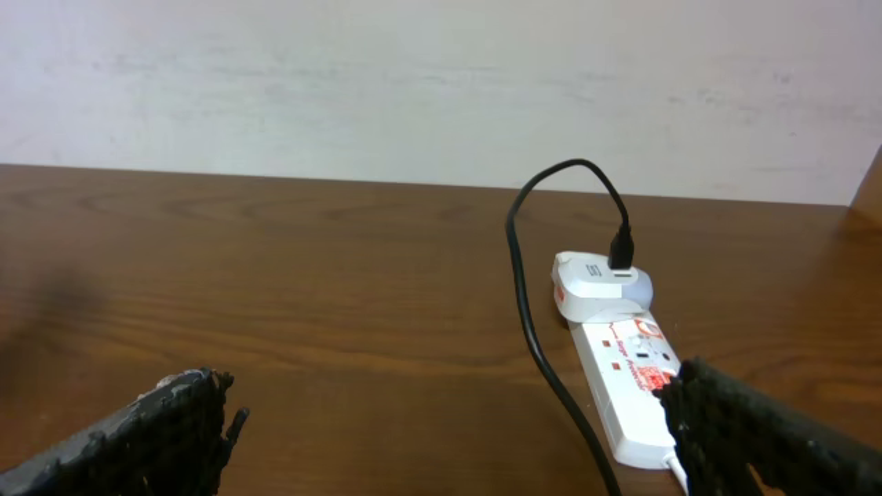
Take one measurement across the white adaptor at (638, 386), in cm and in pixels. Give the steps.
Physical span ≈ 15.5 cm
Edges: (589, 254), (668, 467)
Apparent span = √((668 - 589)² + (467 - 254)²) = 227 px
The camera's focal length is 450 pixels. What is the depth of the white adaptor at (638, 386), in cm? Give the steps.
Depth = focal length × physical span / apparent span = 450 × 15.5 / 227 = 30.7 cm
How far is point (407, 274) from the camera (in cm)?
43.2
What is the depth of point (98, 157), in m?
0.618
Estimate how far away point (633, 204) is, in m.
0.592
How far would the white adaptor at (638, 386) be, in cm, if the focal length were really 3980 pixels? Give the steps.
Depth = focal length × physical span / apparent span = 3980 × 15.5 / 227 = 271.8 cm
